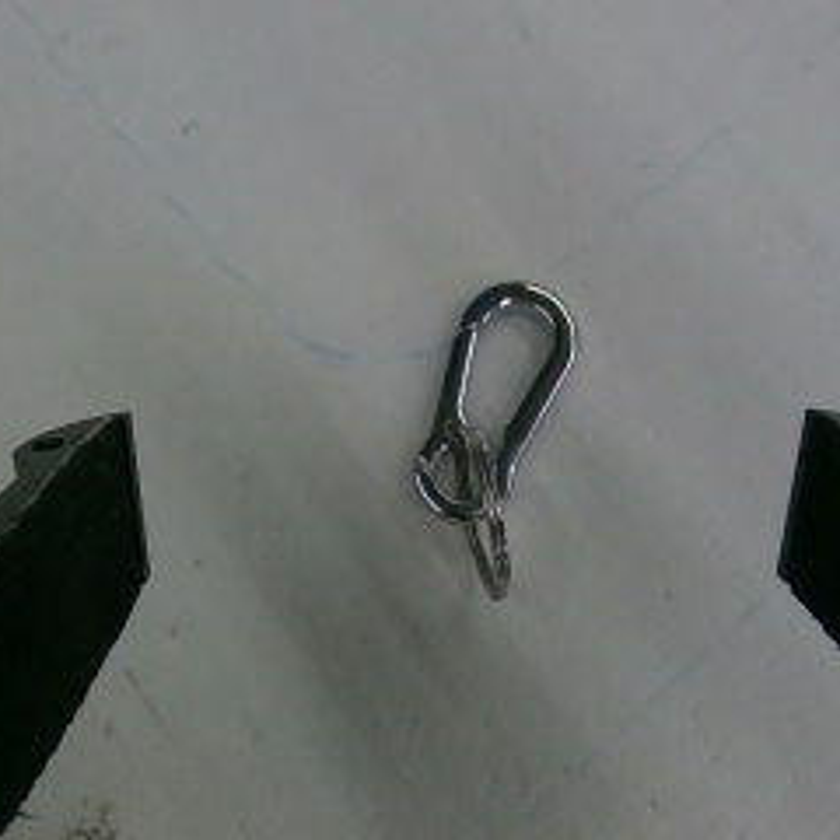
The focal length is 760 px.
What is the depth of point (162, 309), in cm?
15.3
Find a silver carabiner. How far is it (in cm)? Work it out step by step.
Location: (481, 470)
Edge pixels: (462, 522), (532, 283)
Size in pixels = √((532 − 462)² + (522 − 283)²) = 249 px
Physical size ≈ 4.8 cm
Depth = focal length × physical size / size in pixels = 760 × 4.8 / 249 = 14.7 cm
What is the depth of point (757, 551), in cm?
13.8
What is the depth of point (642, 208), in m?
0.151
